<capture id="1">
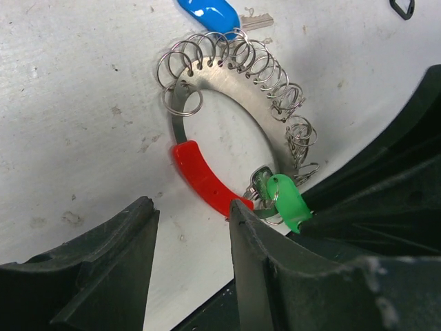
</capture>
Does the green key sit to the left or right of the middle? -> Right
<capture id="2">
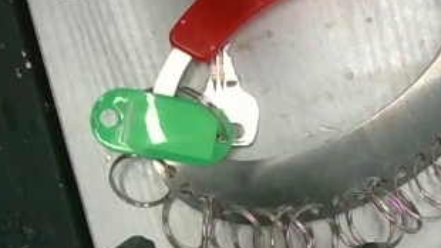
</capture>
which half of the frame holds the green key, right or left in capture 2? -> Left
